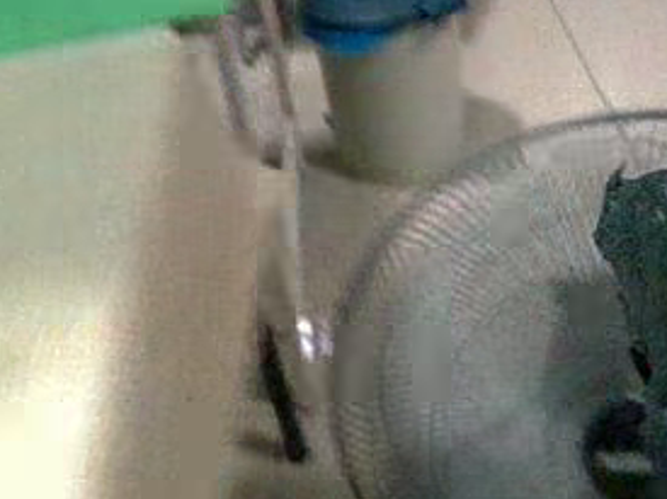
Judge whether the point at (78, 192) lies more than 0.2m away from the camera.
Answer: Yes.
